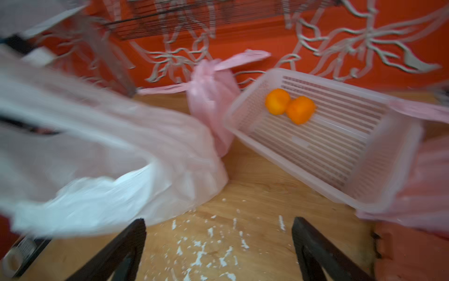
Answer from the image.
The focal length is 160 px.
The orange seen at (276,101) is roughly 7 centimetres across.
